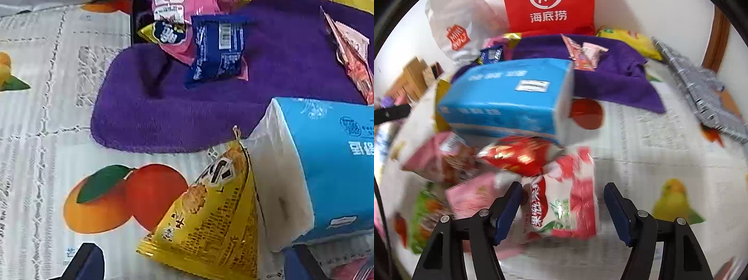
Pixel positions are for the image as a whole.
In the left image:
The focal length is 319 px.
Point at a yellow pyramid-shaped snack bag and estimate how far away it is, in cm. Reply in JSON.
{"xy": [216, 221], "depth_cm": 16.3}
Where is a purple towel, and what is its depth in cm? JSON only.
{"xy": [252, 86], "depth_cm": 27.0}
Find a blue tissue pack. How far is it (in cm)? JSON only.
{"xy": [356, 164], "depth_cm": 17.0}
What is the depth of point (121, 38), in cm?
28.3
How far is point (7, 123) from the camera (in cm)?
21.3
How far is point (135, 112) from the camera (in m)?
0.20
